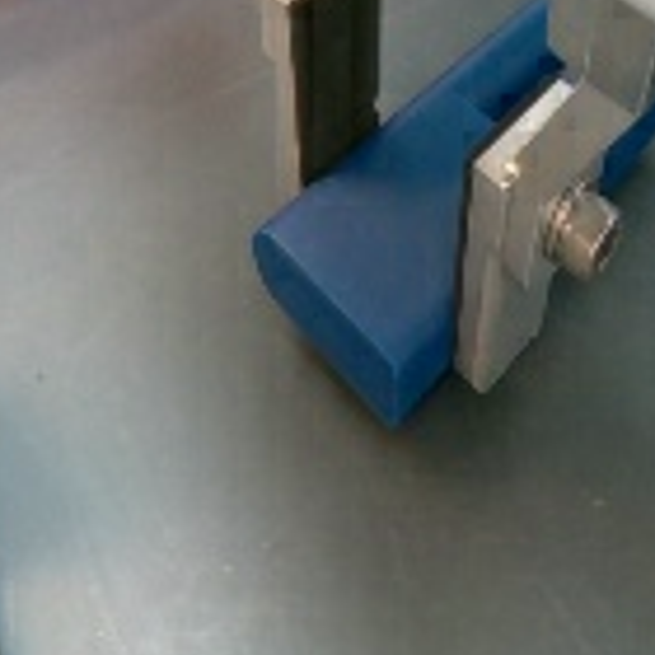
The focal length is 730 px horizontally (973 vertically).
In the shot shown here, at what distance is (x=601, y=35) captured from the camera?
10.3cm

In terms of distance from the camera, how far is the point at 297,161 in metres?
0.147

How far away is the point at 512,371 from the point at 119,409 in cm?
8.0

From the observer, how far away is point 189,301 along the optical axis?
0.160 meters

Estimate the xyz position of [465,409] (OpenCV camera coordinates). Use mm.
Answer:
(28, 12, 145)

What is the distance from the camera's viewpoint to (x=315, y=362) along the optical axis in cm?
15.2

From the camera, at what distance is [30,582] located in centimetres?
13.0

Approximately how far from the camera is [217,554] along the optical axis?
0.433 feet

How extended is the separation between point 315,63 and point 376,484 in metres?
0.060

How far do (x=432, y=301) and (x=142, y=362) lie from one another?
0.062m

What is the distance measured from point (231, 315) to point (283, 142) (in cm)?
3.0

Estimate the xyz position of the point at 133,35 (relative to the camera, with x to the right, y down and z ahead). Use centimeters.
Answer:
(-5.2, -5.9, 20.5)

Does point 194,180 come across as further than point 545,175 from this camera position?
Yes

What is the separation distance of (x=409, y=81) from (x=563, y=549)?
0.104m

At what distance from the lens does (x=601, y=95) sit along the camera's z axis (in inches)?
4.23

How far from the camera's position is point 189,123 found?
18.8 cm

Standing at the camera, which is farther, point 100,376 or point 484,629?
point 100,376

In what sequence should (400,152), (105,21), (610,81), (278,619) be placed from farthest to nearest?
(105,21), (400,152), (278,619), (610,81)

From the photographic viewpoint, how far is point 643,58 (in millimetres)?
99

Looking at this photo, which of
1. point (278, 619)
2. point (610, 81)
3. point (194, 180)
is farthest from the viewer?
point (194, 180)

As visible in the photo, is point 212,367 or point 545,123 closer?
point 545,123

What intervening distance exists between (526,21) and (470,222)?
77 millimetres

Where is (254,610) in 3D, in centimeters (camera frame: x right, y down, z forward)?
(-1.3, 3.7, 12.7)
